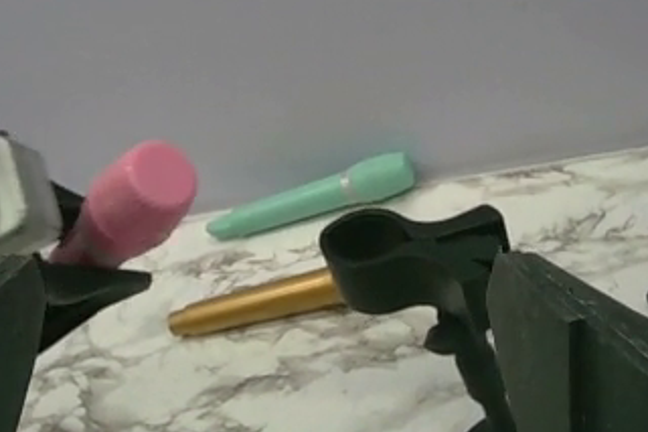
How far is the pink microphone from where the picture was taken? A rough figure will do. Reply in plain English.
Seen from the camera, the pink microphone lies at a depth of 36 cm.
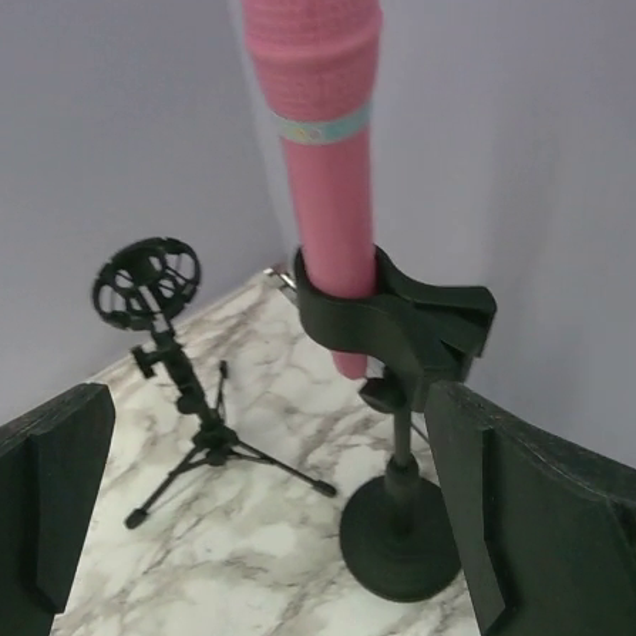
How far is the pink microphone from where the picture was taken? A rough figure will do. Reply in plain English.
Seen from the camera, the pink microphone lies at a depth of 16 cm.
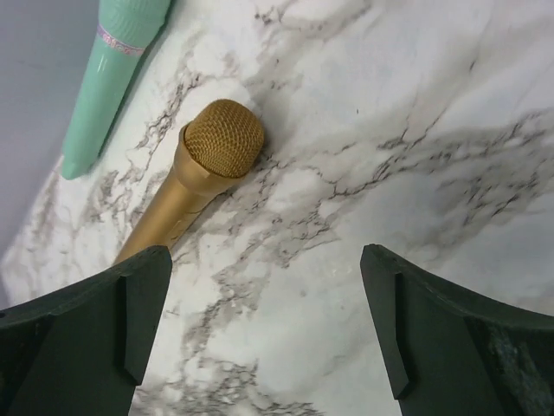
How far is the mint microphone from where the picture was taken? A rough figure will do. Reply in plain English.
Seen from the camera, the mint microphone lies at a depth of 25 cm.
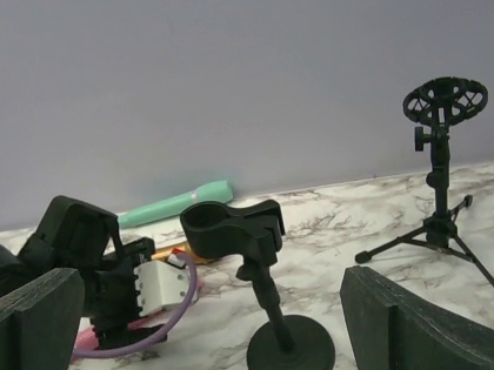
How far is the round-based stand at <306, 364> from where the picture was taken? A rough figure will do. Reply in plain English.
Seen from the camera, the round-based stand at <306, 364> lies at a depth of 55 cm.
